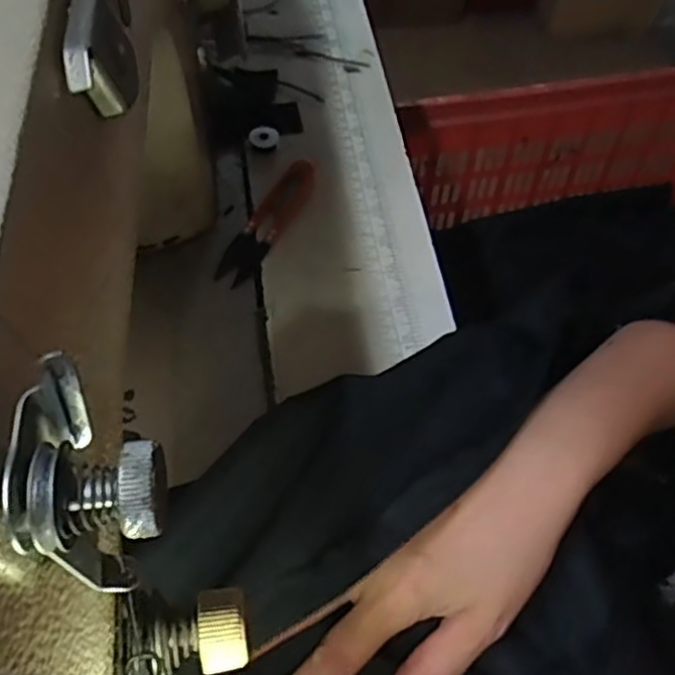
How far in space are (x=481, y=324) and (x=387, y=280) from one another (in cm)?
7.4

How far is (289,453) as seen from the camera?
0.293m

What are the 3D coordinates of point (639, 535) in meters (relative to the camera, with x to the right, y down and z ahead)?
(0.166, 0.109, 0.377)

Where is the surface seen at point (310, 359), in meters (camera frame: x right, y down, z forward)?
(-0.015, 0.012, 0.386)

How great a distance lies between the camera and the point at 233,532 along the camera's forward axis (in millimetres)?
272

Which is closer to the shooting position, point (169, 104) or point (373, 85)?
point (169, 104)

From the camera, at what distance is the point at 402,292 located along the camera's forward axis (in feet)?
1.354

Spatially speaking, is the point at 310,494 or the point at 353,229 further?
the point at 353,229

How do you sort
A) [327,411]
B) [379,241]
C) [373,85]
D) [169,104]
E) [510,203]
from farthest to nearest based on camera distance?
[510,203]
[373,85]
[379,241]
[169,104]
[327,411]

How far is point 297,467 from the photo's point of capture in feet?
0.945

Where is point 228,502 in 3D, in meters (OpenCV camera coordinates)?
(-0.045, 0.068, 0.283)

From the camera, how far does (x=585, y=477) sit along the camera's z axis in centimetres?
28.2

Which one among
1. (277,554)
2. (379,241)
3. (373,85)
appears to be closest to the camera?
(277,554)

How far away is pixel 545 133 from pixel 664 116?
0.148 metres

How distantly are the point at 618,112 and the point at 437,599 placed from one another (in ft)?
2.567

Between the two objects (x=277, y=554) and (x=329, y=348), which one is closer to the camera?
(x=277, y=554)

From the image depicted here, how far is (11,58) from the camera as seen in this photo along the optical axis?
14.8cm

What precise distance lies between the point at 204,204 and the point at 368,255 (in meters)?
0.106

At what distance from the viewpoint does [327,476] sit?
286 mm

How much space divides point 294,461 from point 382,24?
1.566 meters

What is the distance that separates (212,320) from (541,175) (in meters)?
0.691

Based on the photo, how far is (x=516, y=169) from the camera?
931 mm

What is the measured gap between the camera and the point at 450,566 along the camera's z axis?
28.0 centimetres
